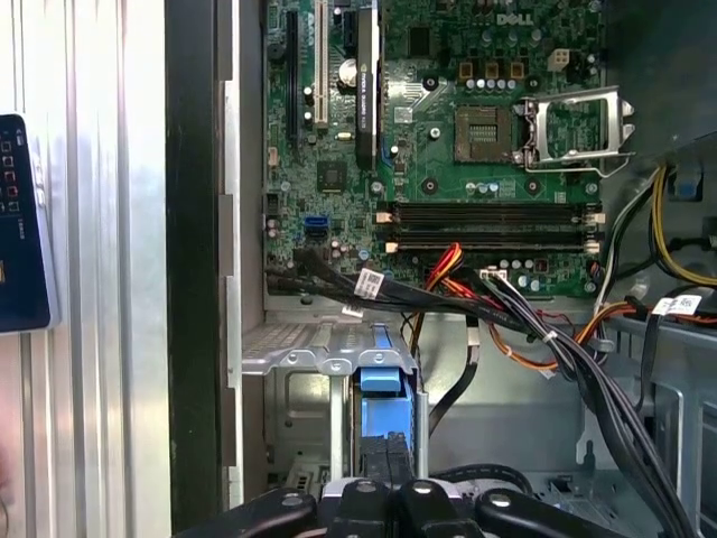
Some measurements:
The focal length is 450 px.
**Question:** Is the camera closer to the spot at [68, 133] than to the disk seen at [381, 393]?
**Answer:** no

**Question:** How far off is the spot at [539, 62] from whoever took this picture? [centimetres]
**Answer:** approximately 31.8cm

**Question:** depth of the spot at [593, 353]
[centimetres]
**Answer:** approximately 30.2cm

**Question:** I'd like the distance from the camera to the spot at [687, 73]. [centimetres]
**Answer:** approximately 24.8cm

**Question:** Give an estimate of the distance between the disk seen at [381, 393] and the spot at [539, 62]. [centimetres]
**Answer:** approximately 26.9cm

